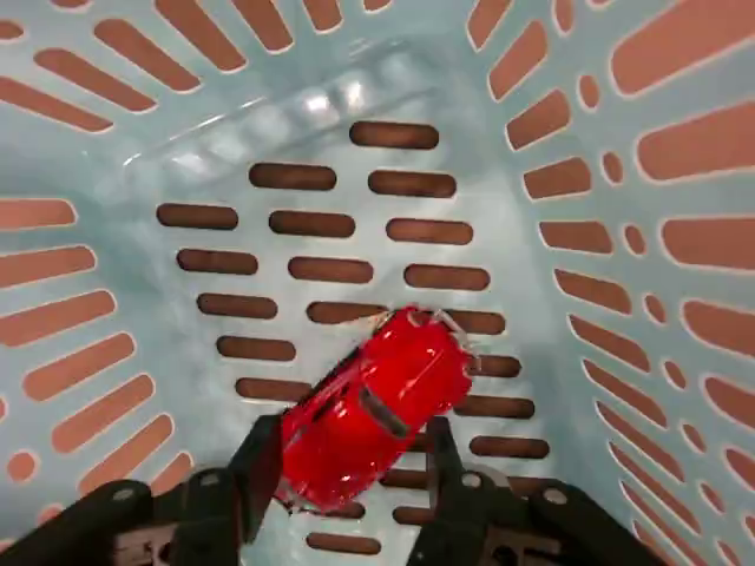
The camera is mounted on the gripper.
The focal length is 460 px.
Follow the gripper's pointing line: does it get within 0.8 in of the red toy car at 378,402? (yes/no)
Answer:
Yes.
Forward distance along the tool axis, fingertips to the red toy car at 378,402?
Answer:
1.7 cm.
